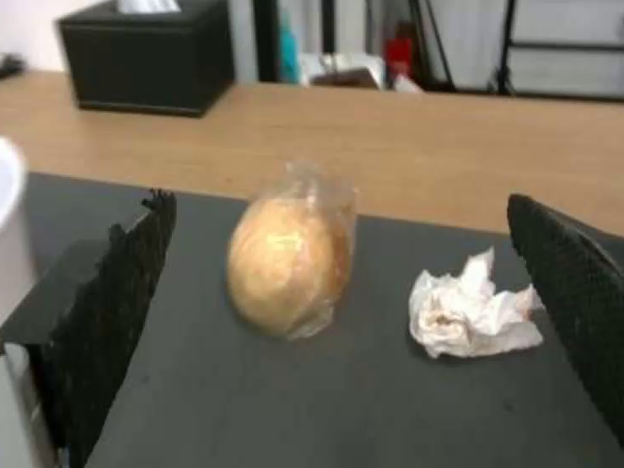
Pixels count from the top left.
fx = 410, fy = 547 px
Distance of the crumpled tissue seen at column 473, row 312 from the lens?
About 10 inches
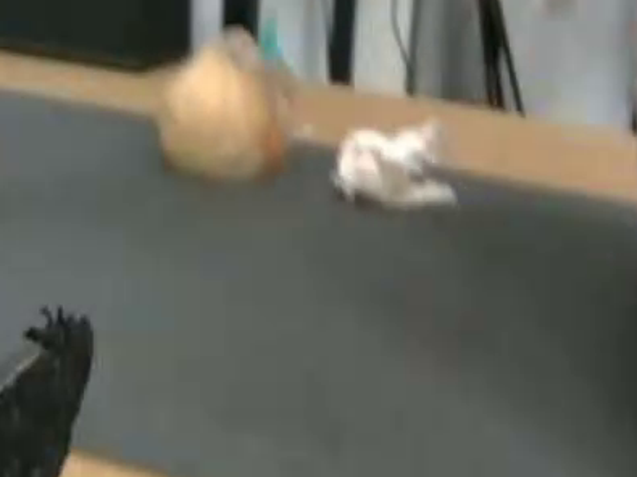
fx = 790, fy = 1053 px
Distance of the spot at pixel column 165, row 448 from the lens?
About 11 inches
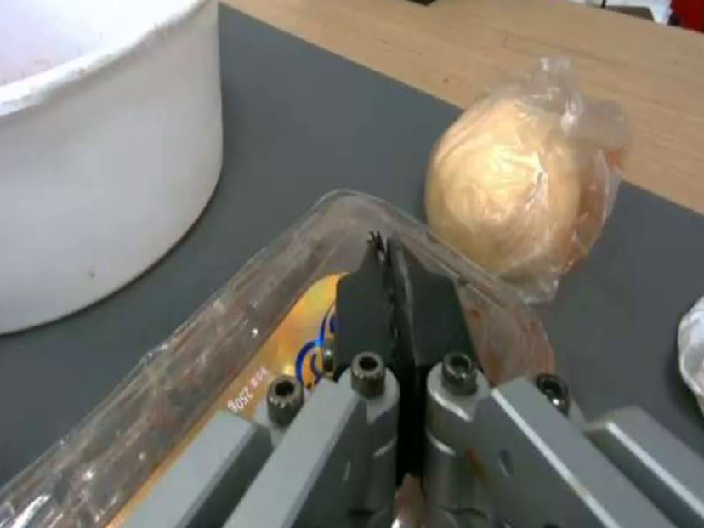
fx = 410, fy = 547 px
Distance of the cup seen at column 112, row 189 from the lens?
About 7 inches
